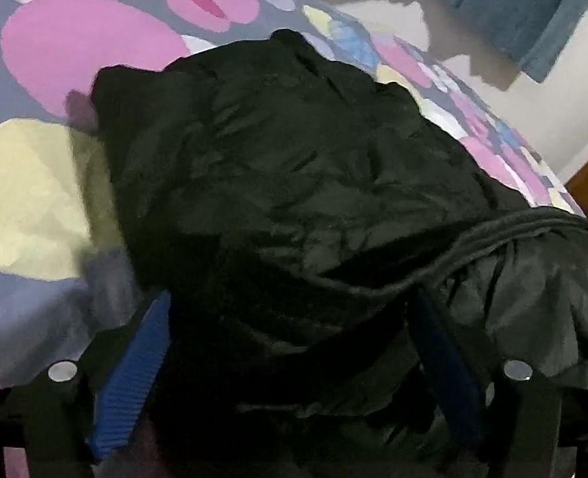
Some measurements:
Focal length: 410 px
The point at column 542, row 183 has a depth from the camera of 84.1 cm.
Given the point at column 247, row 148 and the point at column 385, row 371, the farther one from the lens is the point at column 247, row 148.
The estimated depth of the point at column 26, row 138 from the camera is 17.1 cm.
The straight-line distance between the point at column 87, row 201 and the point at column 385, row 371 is 15.0 cm.
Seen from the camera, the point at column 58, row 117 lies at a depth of 19.4 cm.
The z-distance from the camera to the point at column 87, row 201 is 17.6 cm.
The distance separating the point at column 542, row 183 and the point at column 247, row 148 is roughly 88.9 cm.
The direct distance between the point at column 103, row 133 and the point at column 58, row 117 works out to 4.0 cm.
